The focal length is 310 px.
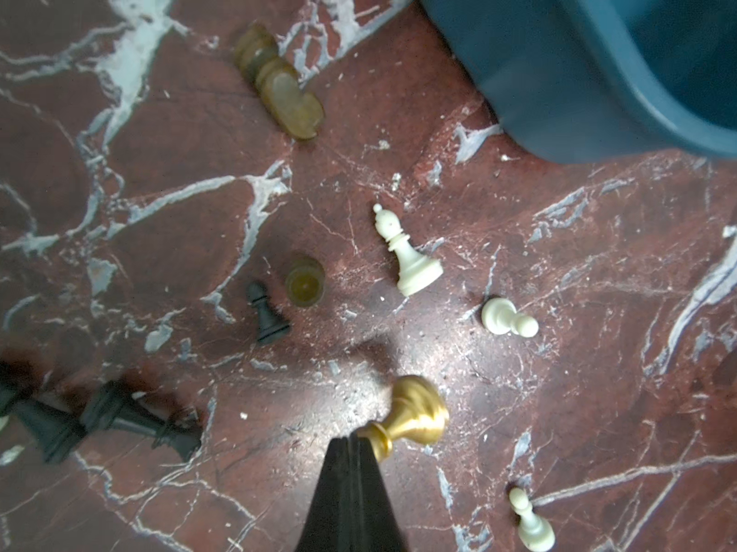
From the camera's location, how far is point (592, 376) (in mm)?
168

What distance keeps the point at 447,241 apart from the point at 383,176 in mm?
40

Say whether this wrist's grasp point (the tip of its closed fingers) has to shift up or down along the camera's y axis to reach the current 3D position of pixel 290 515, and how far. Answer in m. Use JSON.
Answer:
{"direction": "down", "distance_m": 0.055}

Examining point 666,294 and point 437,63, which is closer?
point 437,63

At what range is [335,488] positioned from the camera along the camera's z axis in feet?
0.234

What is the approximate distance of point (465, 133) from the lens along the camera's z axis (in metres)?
0.140

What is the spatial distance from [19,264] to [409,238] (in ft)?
0.510

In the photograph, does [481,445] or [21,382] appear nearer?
[21,382]

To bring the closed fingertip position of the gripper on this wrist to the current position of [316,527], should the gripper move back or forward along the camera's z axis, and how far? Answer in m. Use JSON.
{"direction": "back", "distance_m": 0.034}

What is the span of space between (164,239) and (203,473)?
97mm

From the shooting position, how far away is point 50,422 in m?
0.108

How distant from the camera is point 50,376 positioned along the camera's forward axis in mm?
116

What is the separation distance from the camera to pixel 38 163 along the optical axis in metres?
0.108

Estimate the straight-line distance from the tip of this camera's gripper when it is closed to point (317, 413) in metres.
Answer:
0.049

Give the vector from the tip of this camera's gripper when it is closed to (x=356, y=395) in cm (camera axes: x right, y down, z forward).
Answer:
(0.0, 0.2, 4.8)

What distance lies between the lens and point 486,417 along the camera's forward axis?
0.158 metres

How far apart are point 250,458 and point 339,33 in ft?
0.573

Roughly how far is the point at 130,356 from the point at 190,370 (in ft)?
0.079

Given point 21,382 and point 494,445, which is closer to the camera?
point 21,382

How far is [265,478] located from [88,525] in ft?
0.248

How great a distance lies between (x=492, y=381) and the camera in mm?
157

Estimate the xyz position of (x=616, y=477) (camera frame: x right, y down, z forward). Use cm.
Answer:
(13.4, 10.3, 17.9)

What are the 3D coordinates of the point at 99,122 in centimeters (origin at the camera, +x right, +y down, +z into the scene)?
(-10.2, -5.5, 11.0)

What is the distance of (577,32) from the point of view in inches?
3.12

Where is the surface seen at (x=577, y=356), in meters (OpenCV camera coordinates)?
(0.105, 0.038, 0.165)
